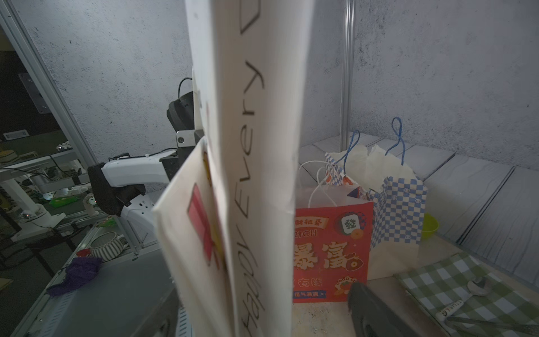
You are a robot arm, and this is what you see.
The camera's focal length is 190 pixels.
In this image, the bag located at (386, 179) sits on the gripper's right.
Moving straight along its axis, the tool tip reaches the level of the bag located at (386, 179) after 0.329 metres.
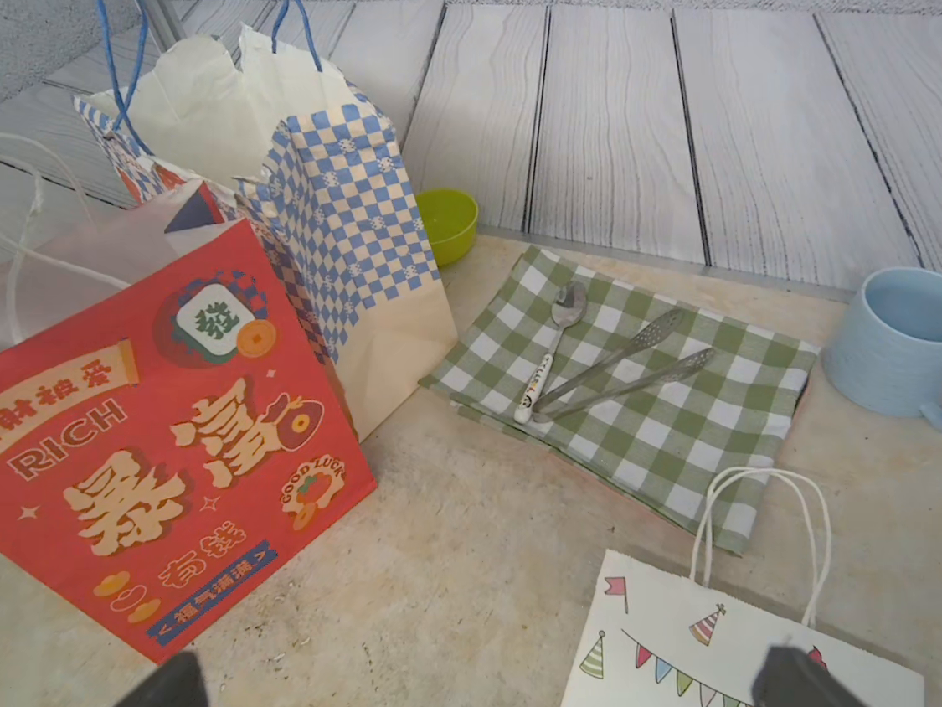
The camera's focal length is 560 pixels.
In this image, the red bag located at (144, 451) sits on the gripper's left.
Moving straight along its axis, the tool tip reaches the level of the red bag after 0.214 metres.
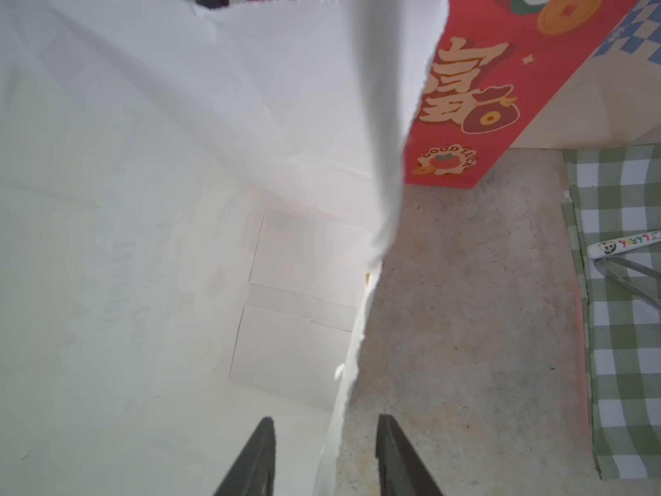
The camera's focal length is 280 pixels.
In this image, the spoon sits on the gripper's right.
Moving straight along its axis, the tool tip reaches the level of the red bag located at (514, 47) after 0.136 metres.
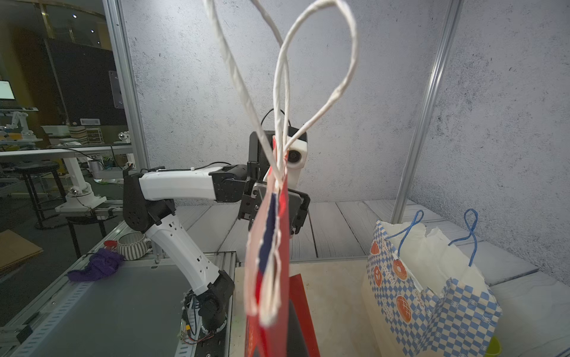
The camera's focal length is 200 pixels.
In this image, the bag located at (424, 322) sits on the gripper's right.
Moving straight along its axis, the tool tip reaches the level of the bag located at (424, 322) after 0.172 metres.
